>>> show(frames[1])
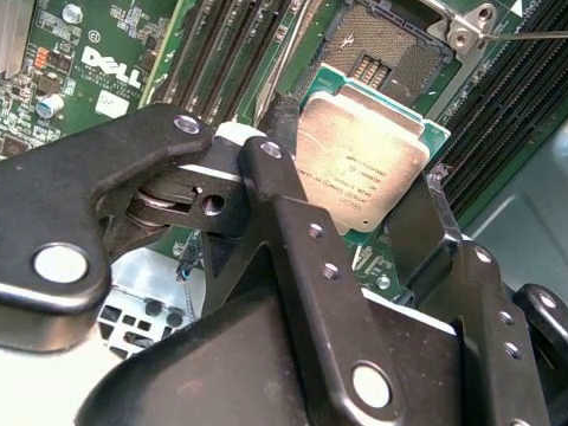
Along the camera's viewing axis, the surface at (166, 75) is 0.197 m out.
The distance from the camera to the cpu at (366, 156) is 0.140 m.
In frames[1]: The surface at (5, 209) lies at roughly 0.064 m from the camera.
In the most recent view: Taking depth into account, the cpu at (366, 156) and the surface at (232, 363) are 0.092 m apart.
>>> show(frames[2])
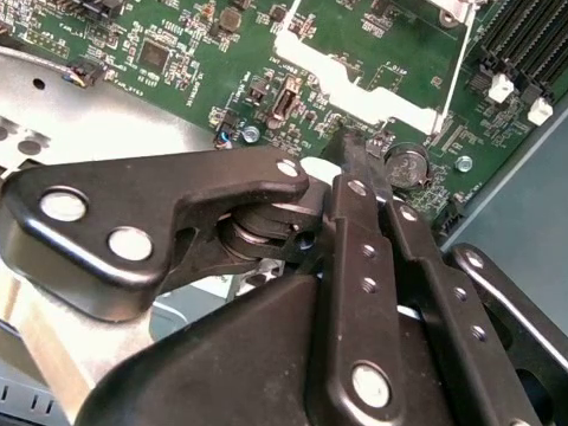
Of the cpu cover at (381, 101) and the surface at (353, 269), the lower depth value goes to the surface at (353, 269).
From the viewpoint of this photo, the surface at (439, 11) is 0.178 m away.
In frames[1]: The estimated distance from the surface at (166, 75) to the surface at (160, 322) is 0.177 m.
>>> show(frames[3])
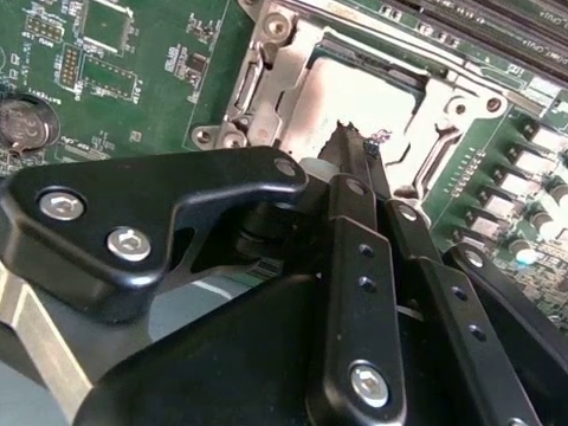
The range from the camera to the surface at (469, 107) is 0.160 m.
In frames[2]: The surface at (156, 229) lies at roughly 0.077 m from the camera.
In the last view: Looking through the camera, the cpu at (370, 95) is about 0.159 m away.
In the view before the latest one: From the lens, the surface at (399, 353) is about 0.072 m away.
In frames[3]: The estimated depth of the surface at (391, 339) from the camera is 0.073 m.
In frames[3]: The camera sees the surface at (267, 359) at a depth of 0.070 m.
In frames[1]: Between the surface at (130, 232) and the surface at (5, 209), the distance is 0.037 m.
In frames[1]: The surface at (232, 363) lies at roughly 0.062 m from the camera.
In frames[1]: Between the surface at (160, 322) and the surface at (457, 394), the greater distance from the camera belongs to the surface at (160, 322).
